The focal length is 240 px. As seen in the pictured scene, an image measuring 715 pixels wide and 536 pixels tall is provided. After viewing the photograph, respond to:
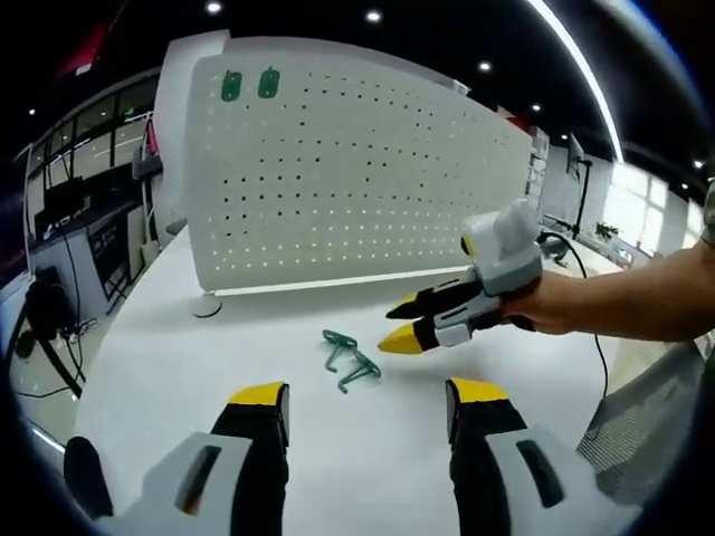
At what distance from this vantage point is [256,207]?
0.972 ft

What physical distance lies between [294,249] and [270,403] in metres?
0.288

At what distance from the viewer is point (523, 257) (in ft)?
0.555

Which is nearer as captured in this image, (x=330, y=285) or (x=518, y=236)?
(x=518, y=236)

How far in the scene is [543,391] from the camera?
0.208 m

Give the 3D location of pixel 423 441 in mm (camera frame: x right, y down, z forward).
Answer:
(55, 152, 169)

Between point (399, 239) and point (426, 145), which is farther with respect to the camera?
point (399, 239)

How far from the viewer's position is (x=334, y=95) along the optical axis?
258mm

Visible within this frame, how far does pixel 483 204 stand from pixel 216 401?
565 mm

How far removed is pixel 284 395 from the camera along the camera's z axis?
0.309 feet

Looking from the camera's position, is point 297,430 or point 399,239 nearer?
point 297,430

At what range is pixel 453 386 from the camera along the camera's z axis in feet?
0.313

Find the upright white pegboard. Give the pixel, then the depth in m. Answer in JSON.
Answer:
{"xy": [358, 168], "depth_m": 0.325}

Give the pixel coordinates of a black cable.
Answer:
[602, 359]

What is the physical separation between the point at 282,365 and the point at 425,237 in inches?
13.04

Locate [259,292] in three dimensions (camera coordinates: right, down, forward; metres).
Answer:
(-0.168, 0.030, 0.357)

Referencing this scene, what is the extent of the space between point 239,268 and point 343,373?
0.222m

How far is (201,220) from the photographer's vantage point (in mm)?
271

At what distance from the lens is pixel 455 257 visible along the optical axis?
0.491 metres
